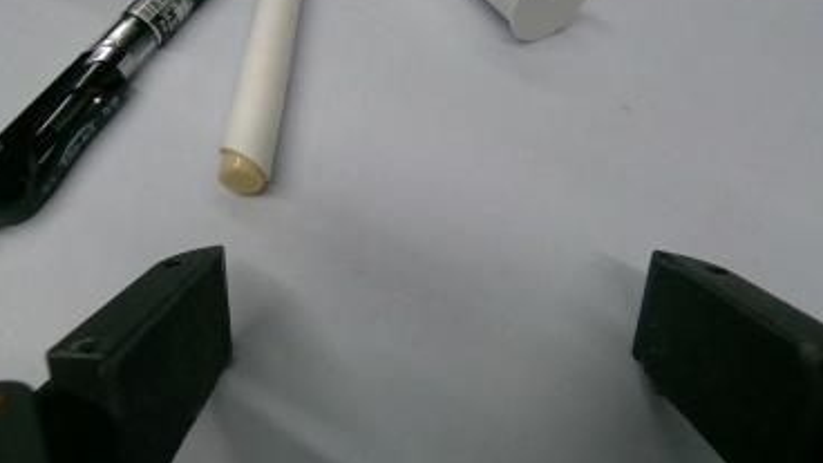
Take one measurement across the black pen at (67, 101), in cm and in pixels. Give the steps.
Real size ≈ 1.6 cm
Endpoints: (49, 83), (96, 130)
Size in pixels = √((96 - 49)² + (130 - 83)²) = 66 px
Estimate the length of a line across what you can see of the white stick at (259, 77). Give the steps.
Real size ≈ 1.1 cm
Endpoints: (241, 74), (287, 83)
Size in pixels = √((287 - 241)² + (83 - 74)²) = 47 px
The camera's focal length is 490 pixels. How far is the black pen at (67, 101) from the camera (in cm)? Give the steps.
Depth = focal length · real size / size in pixels = 490 · 1.6 / 66 = 11.9 cm
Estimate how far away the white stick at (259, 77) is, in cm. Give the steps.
Depth = focal length · real size / size in pixels = 490 · 1.1 / 47 = 11.5 cm
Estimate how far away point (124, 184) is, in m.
0.119
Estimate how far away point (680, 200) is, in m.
0.118
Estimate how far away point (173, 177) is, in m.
0.120
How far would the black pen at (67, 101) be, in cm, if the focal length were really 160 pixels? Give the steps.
Depth = focal length · real size / size in pixels = 160 · 1.6 / 66 = 3.9 cm
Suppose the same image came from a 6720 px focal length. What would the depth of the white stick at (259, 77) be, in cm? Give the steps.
Depth = focal length · real size / size in pixels = 6720 · 1.1 / 47 = 157.3 cm
